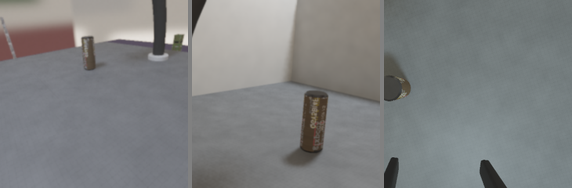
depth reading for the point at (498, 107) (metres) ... 0.551
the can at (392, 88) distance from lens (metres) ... 0.368
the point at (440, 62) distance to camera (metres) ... 0.517
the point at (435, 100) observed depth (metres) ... 0.517
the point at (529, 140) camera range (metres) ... 0.570
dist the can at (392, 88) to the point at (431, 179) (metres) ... 0.293
